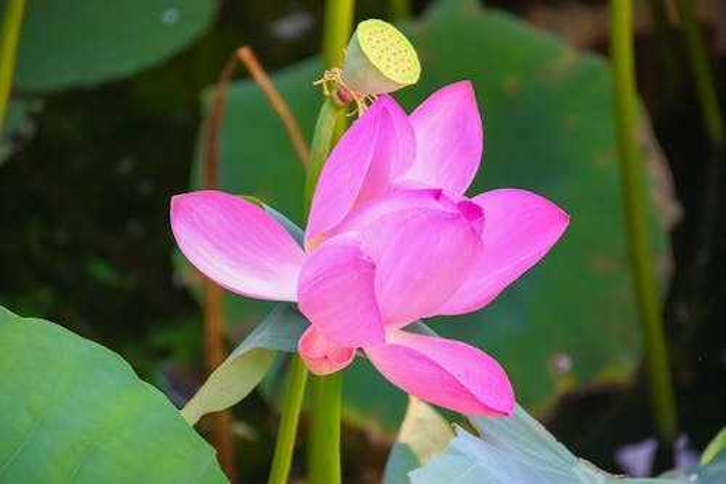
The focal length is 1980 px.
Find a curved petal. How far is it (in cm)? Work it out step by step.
Location: (362, 164)
Edge pixels: (305, 243), (402, 111)
Span in pixels = sqrt((402 - 305)^2 + (243 - 111)^2) = 164 px
Physical span: about 8.7 cm
Distance = focal length * physical span / span in pixels = 1980 * 8.7 / 164 = 105.0 cm
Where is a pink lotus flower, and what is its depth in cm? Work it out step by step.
Location: (386, 249)
Edge pixels: (177, 240), (543, 255)
Span in pixels = sqrt((543 - 177)^2 + (255 - 240)^2) = 366 px
Physical span: about 19.6 cm
Distance = focal length * physical span / span in pixels = 1980 * 19.6 / 366 = 106.0 cm
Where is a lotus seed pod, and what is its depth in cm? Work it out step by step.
Location: (379, 60)
Edge pixels: (349, 44), (417, 80)
Span in pixels = sqrt((417 - 349)^2 + (80 - 44)^2) = 77 px
Physical span: about 4.2 cm
Distance = focal length * physical span / span in pixels = 1980 * 4.2 / 77 = 108.0 cm
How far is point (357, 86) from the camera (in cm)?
109.4
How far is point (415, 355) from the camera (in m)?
1.039
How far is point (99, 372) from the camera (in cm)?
109.3
